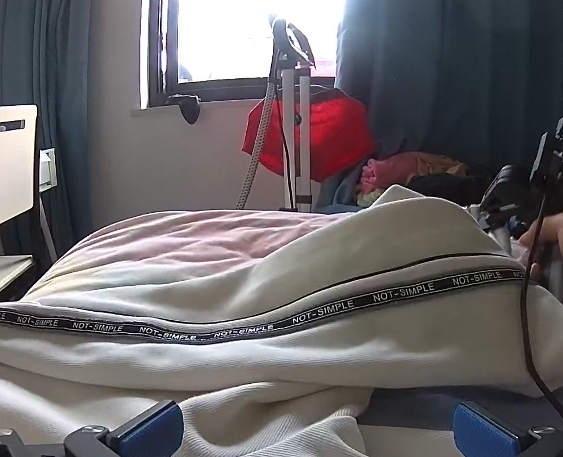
[INFO] nearest pick (the bed at (204, 236), the spot at (502, 438)): spot at (502, 438)
[INFO] viewer distance to the cream garment at (215, 317) (m): 0.296
[INFO] nearer the camera, the spot at (513, 198) or the spot at (324, 405): spot at (324, 405)
[INFO] the spot at (422, 421) depth (m): 0.210
[INFO] the spot at (3, 153) depth (from camera) (m): 1.042
[INFO] the spot at (444, 342) z distance from camera (m): 0.234
[INFO] range to the spot at (190, 163) (m): 1.697
